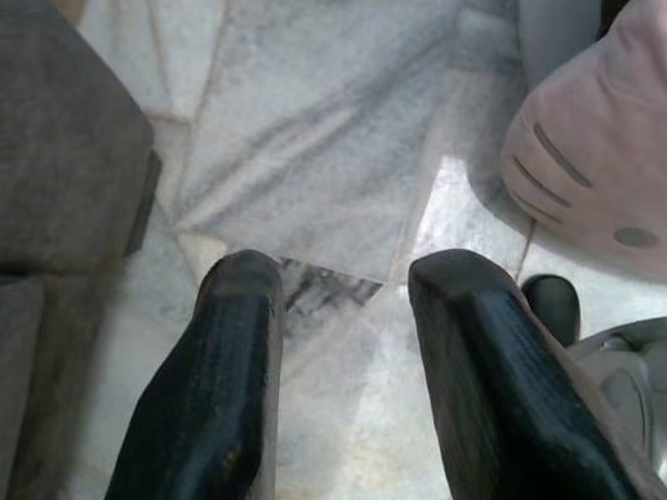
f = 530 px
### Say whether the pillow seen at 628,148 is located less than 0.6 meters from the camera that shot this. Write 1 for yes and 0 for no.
1

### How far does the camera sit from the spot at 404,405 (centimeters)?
The spot at 404,405 sits about 62 centimeters away.

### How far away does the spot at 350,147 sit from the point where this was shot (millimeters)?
Depth: 627 millimeters.

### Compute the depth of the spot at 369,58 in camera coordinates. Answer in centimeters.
Maybe 63 centimeters.

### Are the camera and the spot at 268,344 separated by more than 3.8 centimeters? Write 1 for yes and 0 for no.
1

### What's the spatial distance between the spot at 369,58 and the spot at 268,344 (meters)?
It comes to 0.61 meters.

